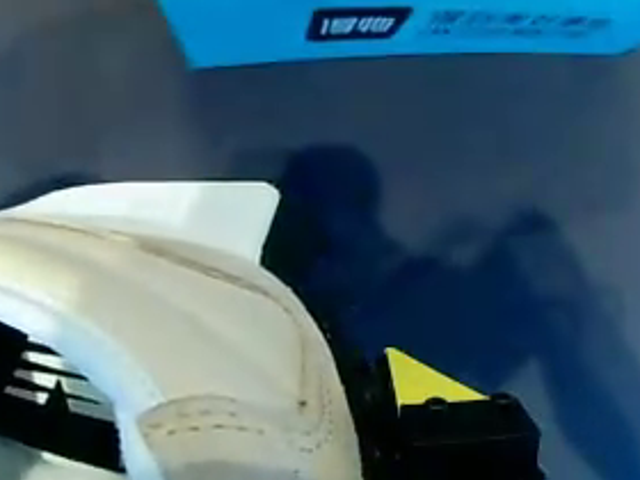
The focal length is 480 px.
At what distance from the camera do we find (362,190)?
33.8 cm

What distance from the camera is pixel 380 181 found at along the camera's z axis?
0.339 meters

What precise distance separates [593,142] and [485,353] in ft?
0.652

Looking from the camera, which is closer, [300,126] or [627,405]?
[300,126]

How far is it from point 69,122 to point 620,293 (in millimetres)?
475

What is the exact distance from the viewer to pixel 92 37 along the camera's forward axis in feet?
1.001

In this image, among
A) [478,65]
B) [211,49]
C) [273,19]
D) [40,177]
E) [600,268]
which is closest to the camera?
[273,19]

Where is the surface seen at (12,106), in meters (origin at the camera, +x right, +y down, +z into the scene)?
(-0.236, -0.093, 0.302)

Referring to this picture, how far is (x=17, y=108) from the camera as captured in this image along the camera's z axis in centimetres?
30.3

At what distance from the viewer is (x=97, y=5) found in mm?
303

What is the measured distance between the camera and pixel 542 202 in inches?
13.97

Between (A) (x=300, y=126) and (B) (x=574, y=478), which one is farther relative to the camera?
(B) (x=574, y=478)

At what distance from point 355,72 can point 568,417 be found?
0.351m

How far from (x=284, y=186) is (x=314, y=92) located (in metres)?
0.070

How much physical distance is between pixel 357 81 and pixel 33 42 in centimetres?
25.4

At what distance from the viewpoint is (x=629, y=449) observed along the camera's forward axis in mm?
392

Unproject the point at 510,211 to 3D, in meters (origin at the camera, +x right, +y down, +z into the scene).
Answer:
(0.147, -0.020, 0.352)

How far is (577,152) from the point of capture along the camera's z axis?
35.5cm

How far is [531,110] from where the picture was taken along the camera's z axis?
34.8 centimetres

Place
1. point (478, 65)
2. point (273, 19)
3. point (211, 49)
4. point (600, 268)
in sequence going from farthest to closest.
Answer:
point (600, 268) → point (478, 65) → point (211, 49) → point (273, 19)

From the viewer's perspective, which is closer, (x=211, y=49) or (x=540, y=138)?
(x=211, y=49)

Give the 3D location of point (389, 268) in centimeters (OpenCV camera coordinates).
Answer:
(5.0, 2.1, 34.4)

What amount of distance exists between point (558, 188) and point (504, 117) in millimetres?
75
